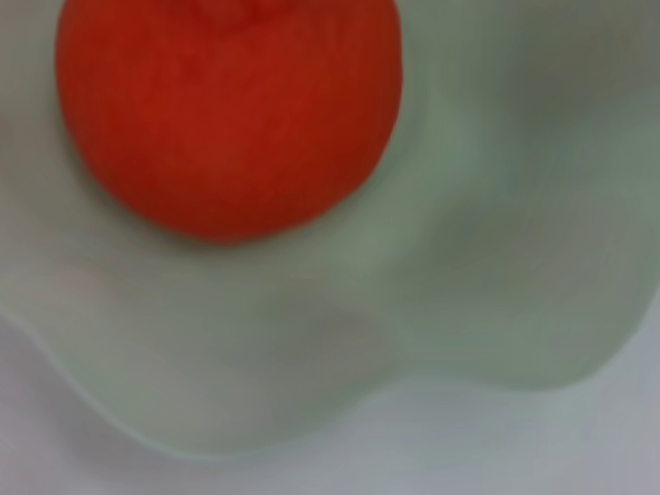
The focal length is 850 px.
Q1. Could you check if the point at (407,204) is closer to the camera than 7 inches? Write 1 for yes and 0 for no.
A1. 0

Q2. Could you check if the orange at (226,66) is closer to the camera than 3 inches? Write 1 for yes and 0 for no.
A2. 0

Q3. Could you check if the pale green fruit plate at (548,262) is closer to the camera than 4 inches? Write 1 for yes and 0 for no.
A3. 0

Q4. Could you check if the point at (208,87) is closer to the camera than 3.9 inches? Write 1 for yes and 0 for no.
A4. 0

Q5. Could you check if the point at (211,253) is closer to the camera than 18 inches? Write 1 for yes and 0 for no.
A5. 1

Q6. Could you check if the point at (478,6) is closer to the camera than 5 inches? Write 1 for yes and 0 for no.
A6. 0

